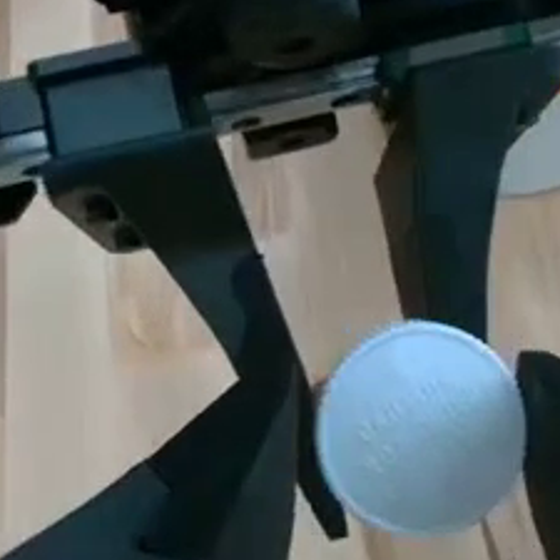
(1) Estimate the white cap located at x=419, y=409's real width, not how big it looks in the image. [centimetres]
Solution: 2.6
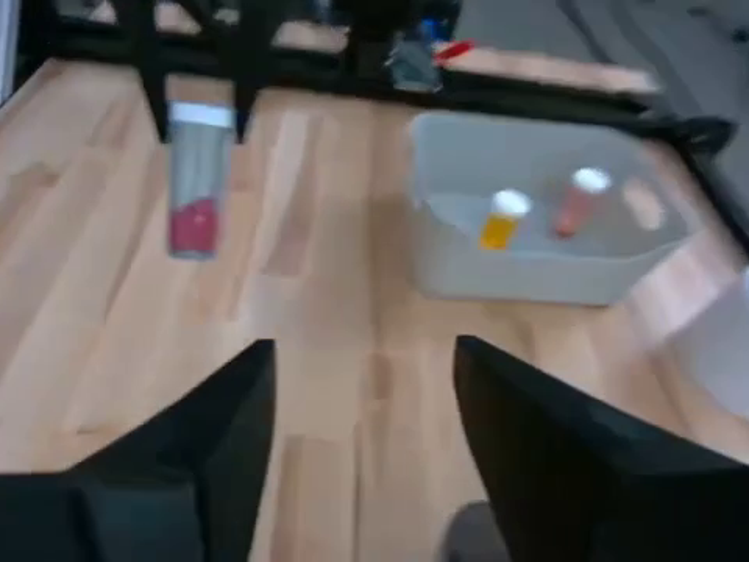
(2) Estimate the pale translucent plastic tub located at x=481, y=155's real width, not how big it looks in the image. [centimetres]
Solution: 20.1
